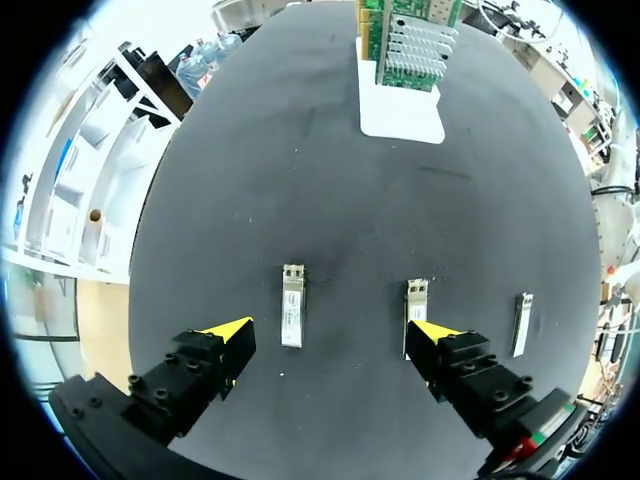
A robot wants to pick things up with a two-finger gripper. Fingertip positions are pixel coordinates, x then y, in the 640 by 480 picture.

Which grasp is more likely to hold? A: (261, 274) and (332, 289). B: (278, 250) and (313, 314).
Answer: A

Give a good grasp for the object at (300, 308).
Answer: [[270, 303], [320, 307]]

